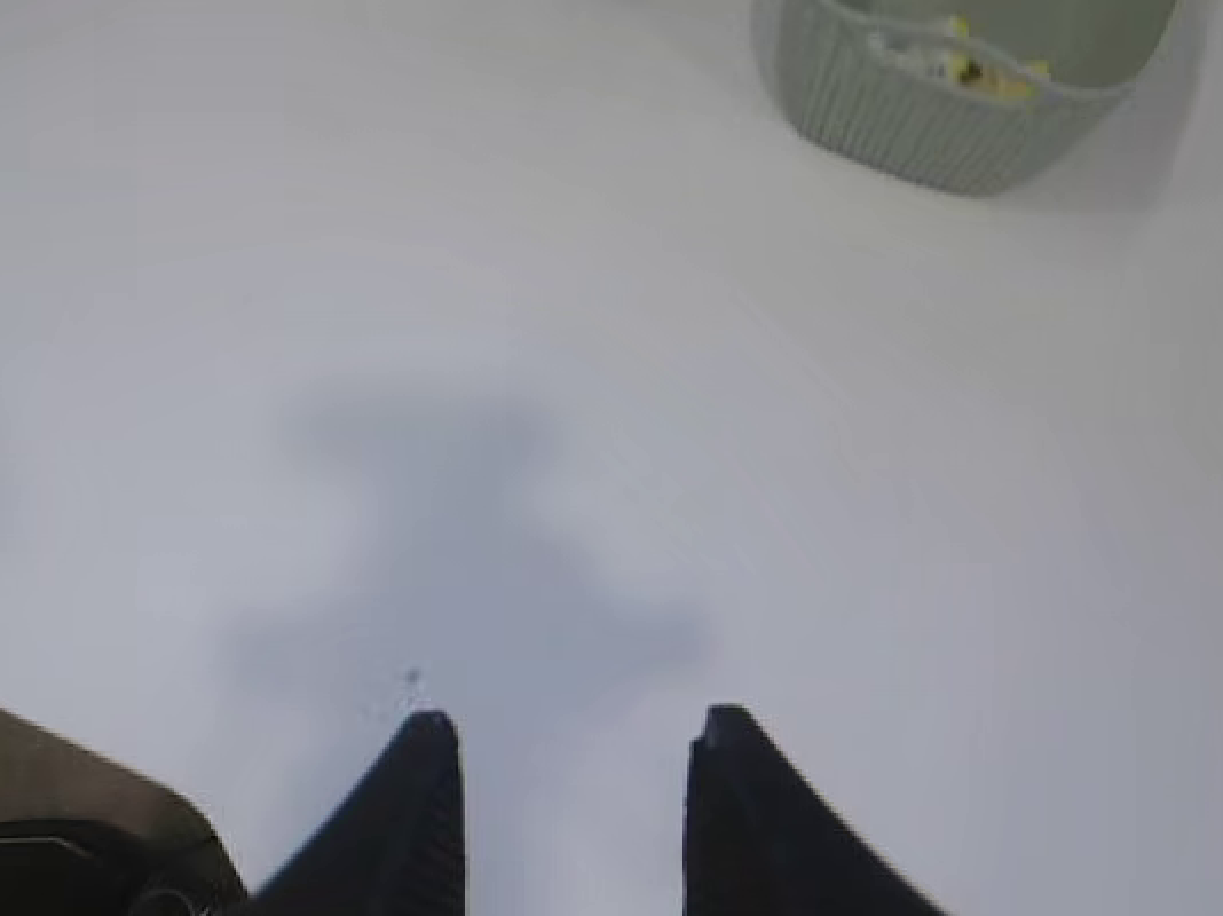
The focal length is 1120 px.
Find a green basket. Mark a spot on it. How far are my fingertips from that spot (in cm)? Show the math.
Where the fingertips would meet: pixel (570, 742), depth ≈ 12.1 cm
Green basket: pixel (921, 104), depth ≈ 46.1 cm
Forward = object depth - fingertip depth = 46.1 - 12.1 = 34.0 cm
Right of the fingertips ≈ 14.0 cm
Down from the fingertips ≈ -19.0 cm
Straight-line distance = √(forward² + right² + down²) = √(34.0² + 14.0² + (-19.0)²) = 41.4 cm
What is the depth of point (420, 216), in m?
0.495
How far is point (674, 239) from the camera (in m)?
0.499
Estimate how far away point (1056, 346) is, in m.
0.493
